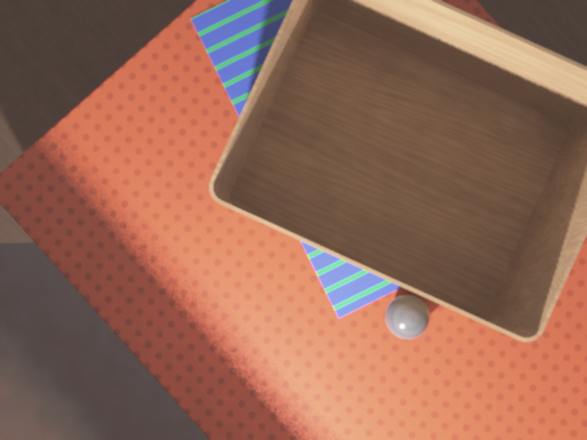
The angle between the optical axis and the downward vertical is 1°.
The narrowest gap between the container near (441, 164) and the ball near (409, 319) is 0.4 centimeters.
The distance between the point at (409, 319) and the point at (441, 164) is 19.2 centimeters.
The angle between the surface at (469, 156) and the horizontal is 0°.
